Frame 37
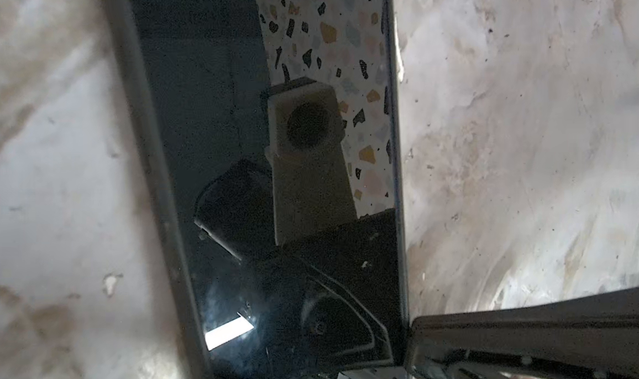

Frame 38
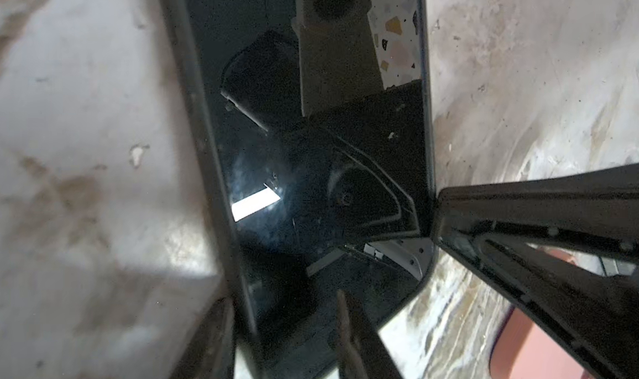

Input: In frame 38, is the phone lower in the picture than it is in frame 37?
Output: no
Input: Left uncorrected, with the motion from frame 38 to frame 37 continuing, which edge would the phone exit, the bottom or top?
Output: bottom
